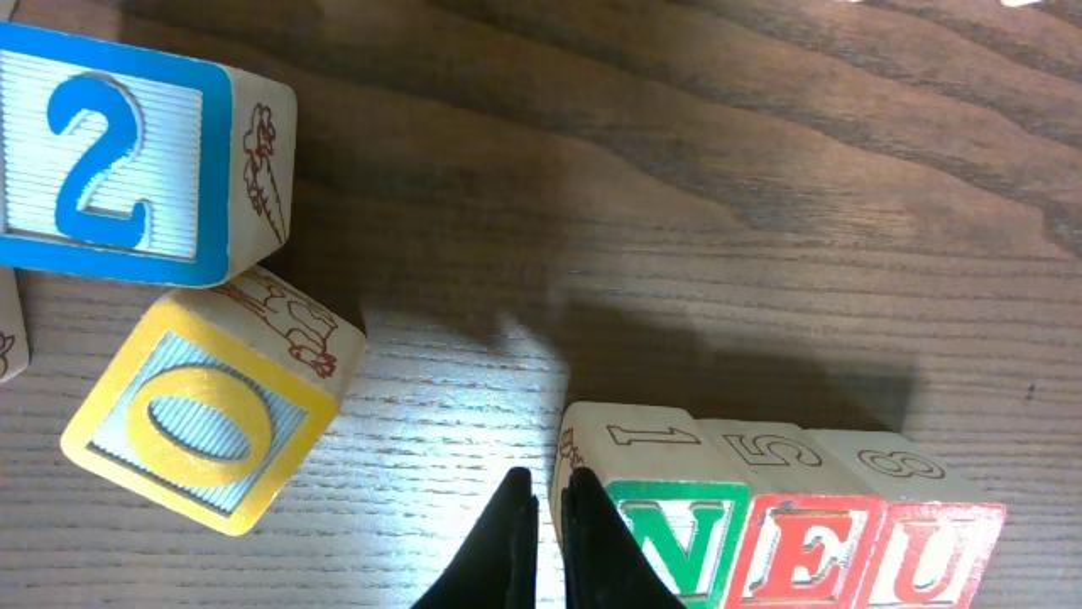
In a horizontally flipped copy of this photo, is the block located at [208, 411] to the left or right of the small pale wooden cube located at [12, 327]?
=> left
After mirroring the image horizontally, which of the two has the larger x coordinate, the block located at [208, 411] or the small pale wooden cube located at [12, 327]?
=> the small pale wooden cube
